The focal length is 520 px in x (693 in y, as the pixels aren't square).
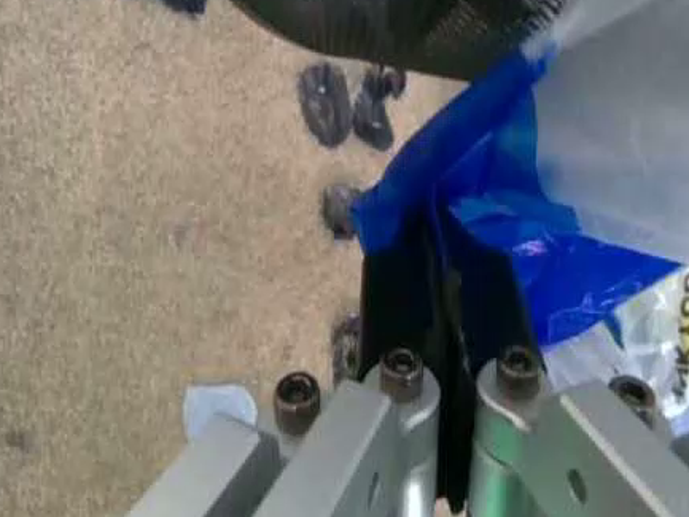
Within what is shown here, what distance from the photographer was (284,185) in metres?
0.44

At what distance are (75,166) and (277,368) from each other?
0.592 ft

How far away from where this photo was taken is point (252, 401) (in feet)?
1.30

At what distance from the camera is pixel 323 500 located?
66 mm

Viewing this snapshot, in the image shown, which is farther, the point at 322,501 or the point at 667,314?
the point at 667,314

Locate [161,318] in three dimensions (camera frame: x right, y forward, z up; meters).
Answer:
(-0.123, 0.363, -0.030)

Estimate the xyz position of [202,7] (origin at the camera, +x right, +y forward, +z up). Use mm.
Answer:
(-107, 398, 145)

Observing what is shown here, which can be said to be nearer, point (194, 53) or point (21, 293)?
point (21, 293)

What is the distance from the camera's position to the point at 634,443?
66 millimetres

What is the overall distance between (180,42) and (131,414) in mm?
200

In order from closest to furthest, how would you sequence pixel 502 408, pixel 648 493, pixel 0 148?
pixel 648 493
pixel 502 408
pixel 0 148

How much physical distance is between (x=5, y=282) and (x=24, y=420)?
60mm

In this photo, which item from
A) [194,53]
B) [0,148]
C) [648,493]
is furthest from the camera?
[194,53]

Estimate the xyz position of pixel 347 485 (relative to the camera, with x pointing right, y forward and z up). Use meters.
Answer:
(0.001, 0.068, -0.022)

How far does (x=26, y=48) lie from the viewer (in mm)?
321

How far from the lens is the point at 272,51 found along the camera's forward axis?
44.0 centimetres

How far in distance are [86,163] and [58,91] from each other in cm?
3.6

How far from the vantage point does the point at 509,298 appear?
0.11 m

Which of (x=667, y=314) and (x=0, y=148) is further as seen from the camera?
(x=667, y=314)

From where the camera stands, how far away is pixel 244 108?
1.371 feet

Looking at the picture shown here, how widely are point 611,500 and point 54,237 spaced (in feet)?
1.10

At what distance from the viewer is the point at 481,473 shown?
9.0 cm

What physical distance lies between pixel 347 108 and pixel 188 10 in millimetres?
161
